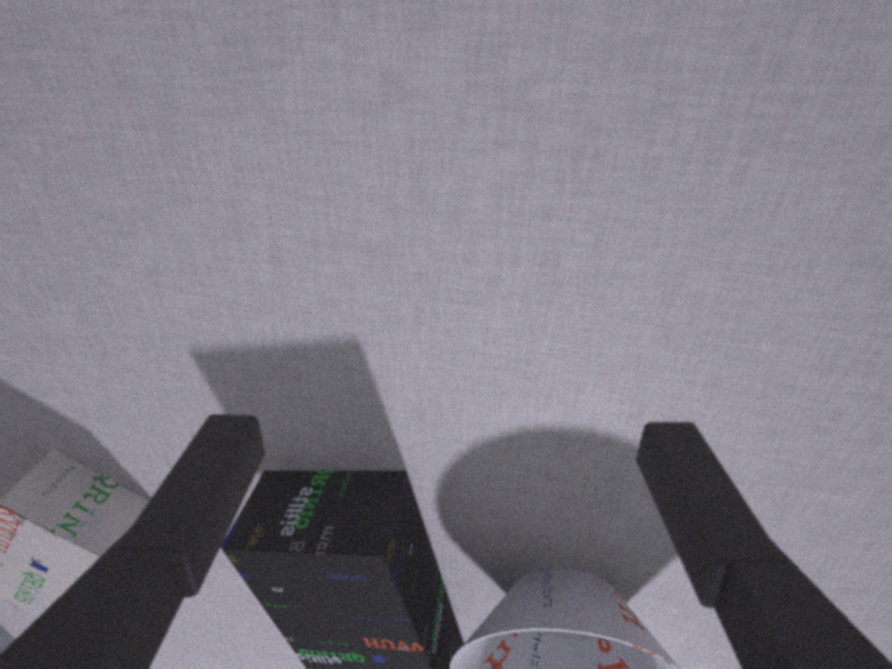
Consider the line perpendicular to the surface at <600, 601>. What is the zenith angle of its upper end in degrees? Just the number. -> 57
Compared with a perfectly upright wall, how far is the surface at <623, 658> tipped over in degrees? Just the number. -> 33
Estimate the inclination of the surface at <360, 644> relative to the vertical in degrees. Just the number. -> 90
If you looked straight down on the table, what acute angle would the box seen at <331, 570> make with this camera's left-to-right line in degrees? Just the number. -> 79
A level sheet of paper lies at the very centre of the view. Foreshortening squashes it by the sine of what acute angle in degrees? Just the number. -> 54
